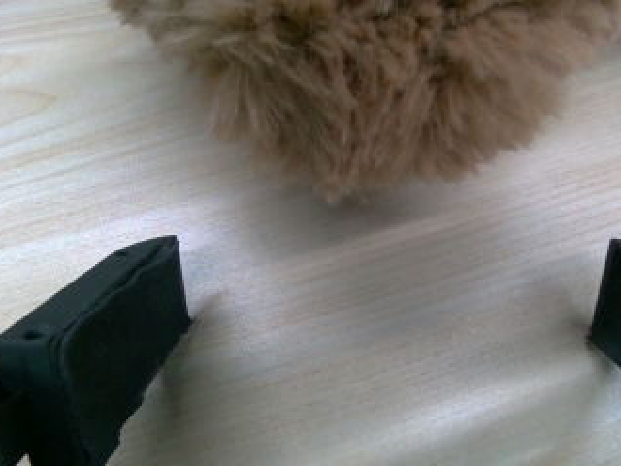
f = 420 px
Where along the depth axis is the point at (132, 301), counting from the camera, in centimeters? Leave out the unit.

7.3

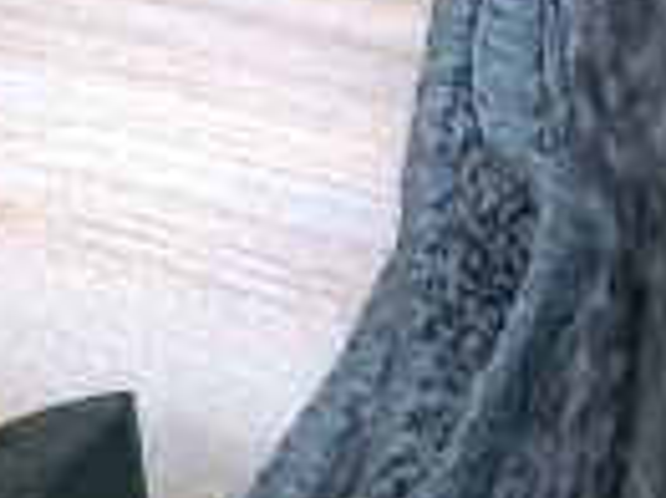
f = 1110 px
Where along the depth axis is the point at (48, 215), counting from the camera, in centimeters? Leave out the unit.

12.7

